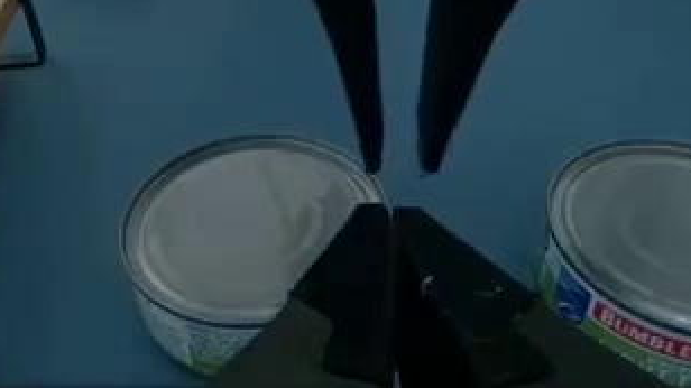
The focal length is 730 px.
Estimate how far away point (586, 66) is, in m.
0.36
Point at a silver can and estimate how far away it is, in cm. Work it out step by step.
Location: (236, 214)
Opposite edges: (142, 317), (317, 142)
Size in pixels = √((317 - 142)² + (317 - 142)²) = 247 px
Actual size ≈ 7.9 cm
Distance = focal length × actual size / size in pixels = 730 × 7.9 / 247 = 23.3 cm
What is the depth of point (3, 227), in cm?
28.1
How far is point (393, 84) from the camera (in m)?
0.35
